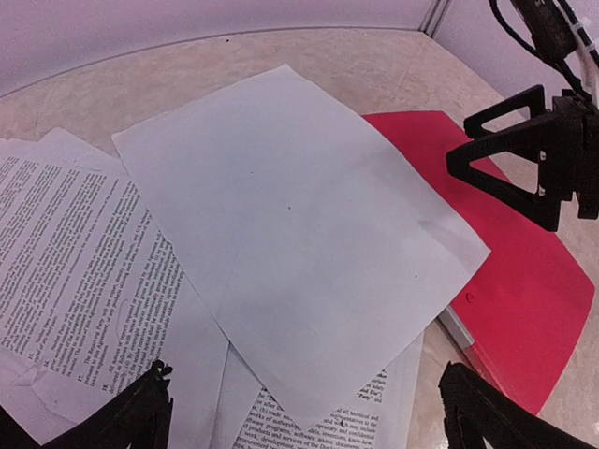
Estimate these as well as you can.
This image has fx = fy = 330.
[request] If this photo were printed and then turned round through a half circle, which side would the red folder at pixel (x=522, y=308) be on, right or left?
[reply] left
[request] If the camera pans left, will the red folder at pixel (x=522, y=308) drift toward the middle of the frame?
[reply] no
